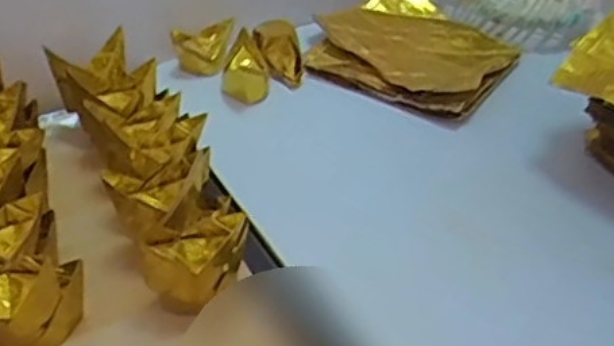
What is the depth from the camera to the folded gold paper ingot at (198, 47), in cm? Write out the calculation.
Edge pixels: (170, 35), (232, 35)
True size parallel to the image plane ≈ 4.8 cm
Size in pixels = 232 - 170 = 62 px
Focal length ≈ 780 px
Depth = focal length · true size / size in pixels = 780 · 4.8 / 62 = 60.4 cm
